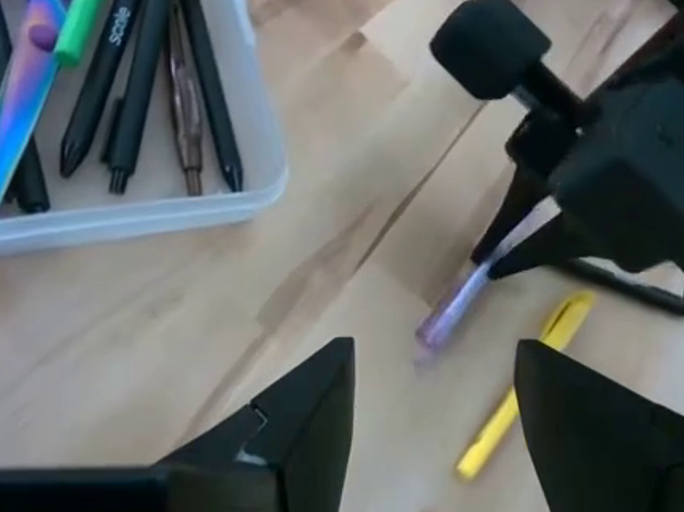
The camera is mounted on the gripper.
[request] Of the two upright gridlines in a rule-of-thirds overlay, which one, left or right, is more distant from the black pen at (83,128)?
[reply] right
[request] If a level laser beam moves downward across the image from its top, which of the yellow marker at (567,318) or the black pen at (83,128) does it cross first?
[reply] the black pen
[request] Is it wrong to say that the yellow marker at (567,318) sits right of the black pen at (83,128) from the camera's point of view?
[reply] no
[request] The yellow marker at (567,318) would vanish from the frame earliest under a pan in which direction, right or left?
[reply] left
